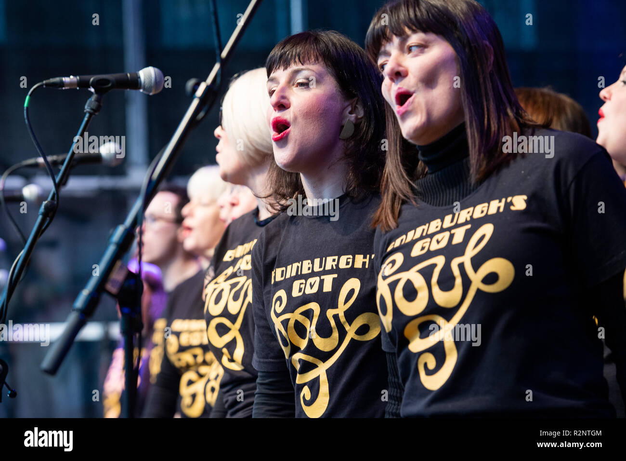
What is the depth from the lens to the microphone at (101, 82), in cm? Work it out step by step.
Opposite edges: (44, 80), (164, 80)
Physical span parallel to the image plane ≈ 29.5 cm
Apparent span = 164 - 44 = 120 px
Focal length ≈ 630 px
Depth = focal length × physical span / apparent span = 630 × 29.5 / 120 = 154.9 cm
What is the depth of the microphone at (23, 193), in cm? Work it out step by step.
Opposite edges: (3, 195), (42, 192)
Physical span parallel to the image plane ≈ 12.5 cm
Apparent span = √((42 - 3)² + (195 - 192)²) = 39 px
Depth = focal length × physical span / apparent span = 630 × 12.5 / 39 = 201.9 cm
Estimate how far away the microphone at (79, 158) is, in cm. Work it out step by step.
Opposite edges: (23, 160), (122, 158)
Physical span parallel to the image plane ≈ 27.5 cm
Apparent span = √((122 - 23)² + (160 - 158)²) = 99 px
Depth = focal length × physical span / apparent span = 630 × 27.5 / 99 = 175.0 cm
